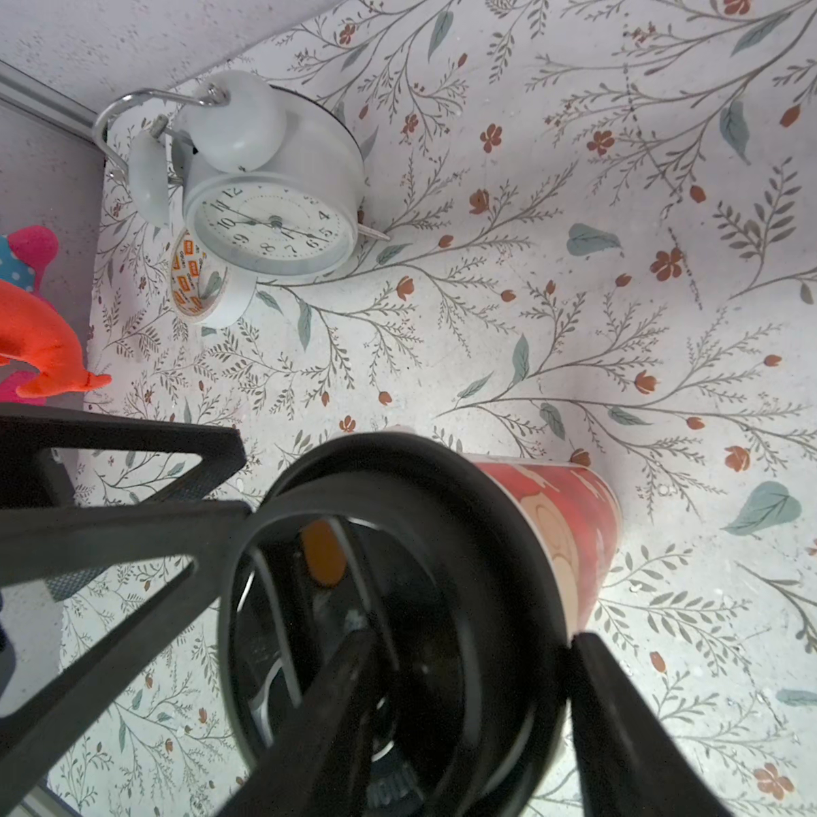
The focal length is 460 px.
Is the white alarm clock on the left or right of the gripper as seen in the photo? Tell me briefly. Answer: left
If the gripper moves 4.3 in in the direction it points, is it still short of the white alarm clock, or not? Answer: yes
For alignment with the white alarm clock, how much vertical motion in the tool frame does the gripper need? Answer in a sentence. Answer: Moving 3.3 in up aligns it.
